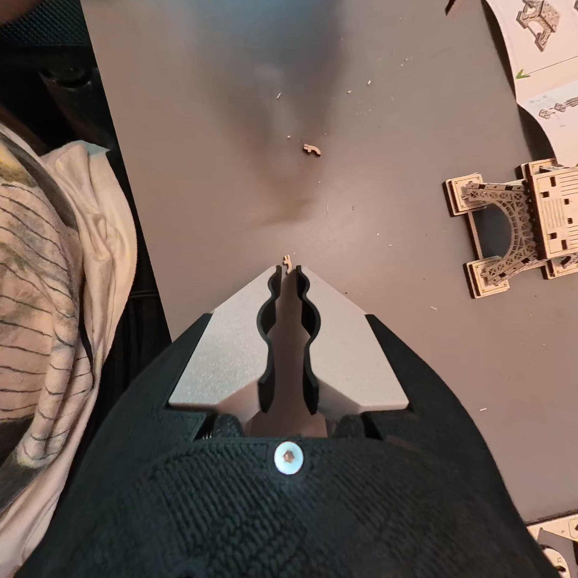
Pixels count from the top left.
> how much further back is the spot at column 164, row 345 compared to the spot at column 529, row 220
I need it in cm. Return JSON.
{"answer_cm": 5.8}
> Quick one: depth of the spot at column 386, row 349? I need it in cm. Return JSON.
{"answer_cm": 7.9}
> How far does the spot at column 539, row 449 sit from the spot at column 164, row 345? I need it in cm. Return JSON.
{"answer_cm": 28.6}
